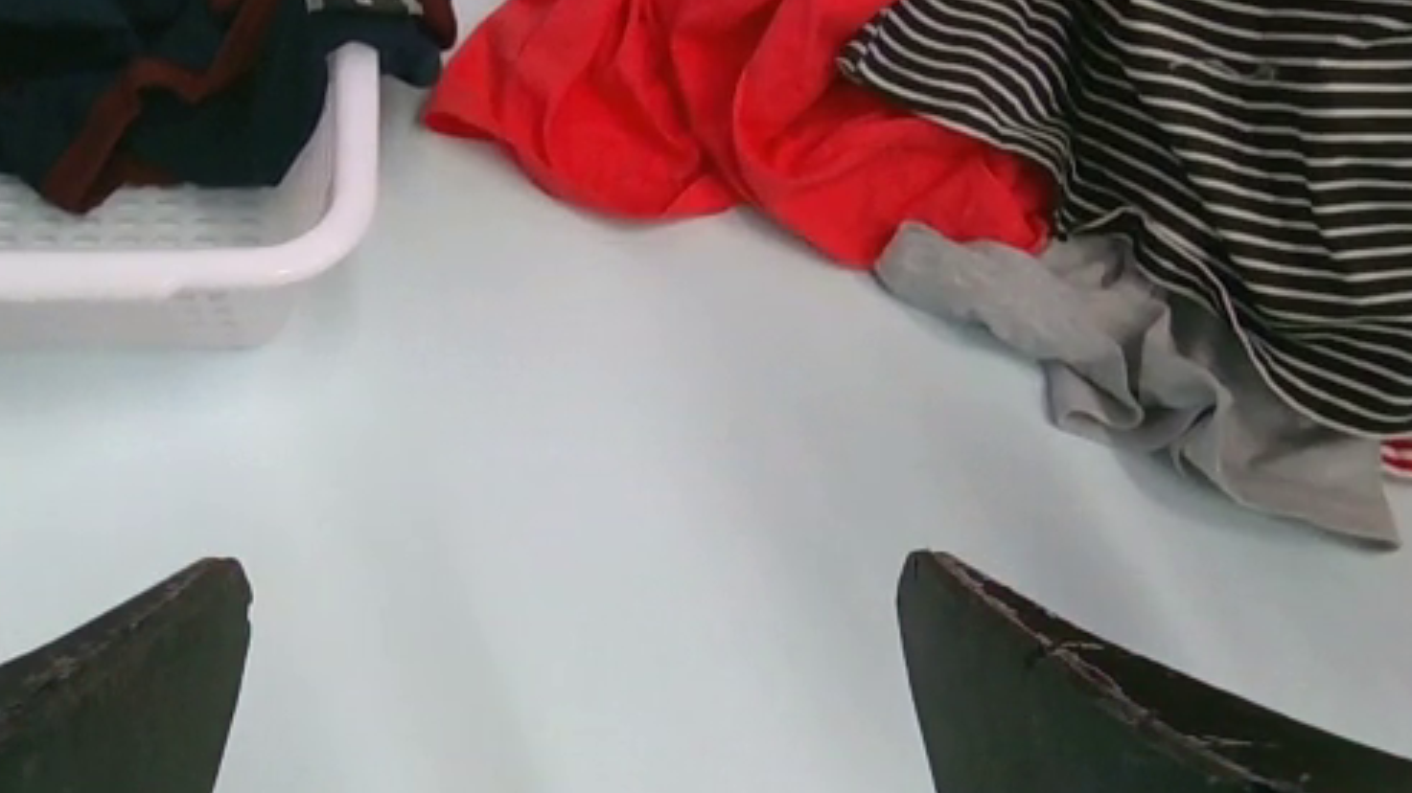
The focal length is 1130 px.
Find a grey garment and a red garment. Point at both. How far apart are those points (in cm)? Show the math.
Grey garment: pixel (1145, 372), depth ≈ 48.4 cm
Red garment: pixel (662, 79), depth ≈ 52.4 cm
Offset across the image ≈ 24.9 cm
Depth offset = 52.4 - 48.4 = 4.0 cm
Total distance = √(offset across the image² + depth offset²) = √(24.9² + 4.0²) = 25.2 cm
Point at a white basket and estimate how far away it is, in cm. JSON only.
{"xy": [168, 265], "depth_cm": 33.8}
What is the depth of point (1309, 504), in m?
0.485
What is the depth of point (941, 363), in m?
0.499
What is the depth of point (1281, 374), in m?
0.484
